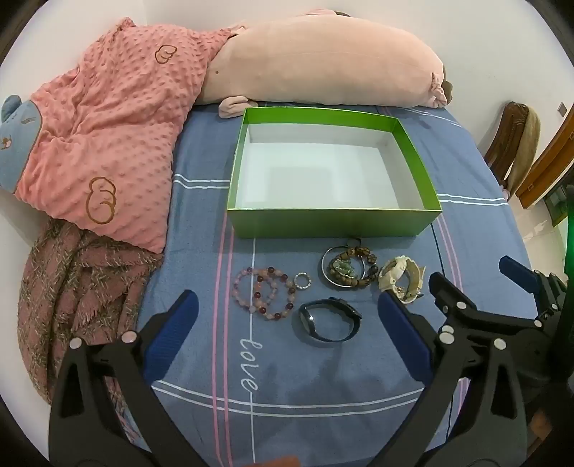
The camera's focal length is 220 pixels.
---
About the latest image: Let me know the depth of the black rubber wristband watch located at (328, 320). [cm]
25.2
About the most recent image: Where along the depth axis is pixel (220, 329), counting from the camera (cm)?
24.3
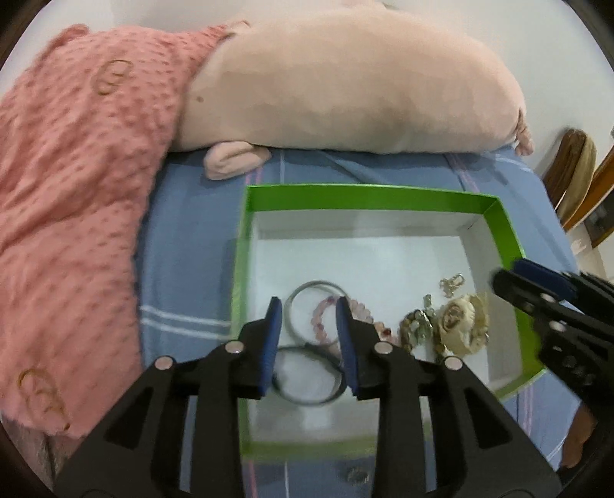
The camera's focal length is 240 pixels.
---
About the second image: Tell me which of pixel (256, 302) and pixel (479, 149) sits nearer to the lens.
pixel (256, 302)
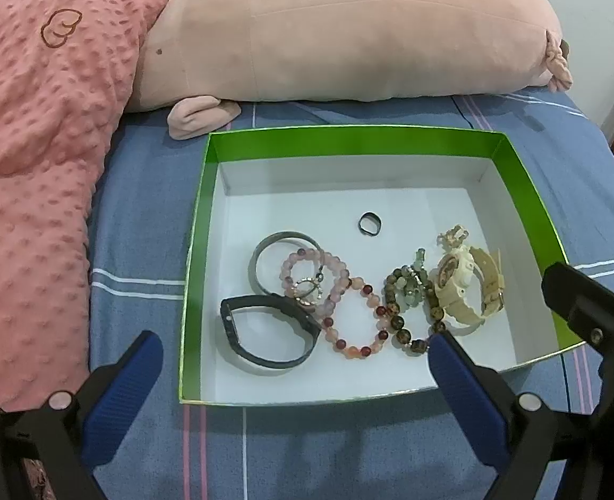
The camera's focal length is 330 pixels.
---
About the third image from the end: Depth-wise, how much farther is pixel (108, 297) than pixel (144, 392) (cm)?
15.7
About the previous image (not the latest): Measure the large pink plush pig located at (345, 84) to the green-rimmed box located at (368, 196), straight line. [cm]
14.5
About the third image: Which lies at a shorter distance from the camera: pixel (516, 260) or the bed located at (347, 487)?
bed located at (347, 487)
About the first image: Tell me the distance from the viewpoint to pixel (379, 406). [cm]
19.5
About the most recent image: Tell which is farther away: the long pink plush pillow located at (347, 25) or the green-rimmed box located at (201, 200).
long pink plush pillow
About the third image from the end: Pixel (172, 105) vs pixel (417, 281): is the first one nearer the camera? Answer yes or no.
no
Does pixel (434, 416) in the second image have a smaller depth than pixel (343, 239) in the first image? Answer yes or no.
yes
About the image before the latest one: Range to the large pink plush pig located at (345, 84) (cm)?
22.7
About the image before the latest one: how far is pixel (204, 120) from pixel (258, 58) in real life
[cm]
10.6
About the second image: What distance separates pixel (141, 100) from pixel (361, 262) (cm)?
30.8
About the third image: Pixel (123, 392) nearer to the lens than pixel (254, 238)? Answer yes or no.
yes
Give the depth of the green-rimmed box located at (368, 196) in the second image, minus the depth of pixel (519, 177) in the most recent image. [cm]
-4.4
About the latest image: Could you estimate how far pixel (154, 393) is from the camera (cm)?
22.1
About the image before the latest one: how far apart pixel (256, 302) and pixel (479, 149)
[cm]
42.0
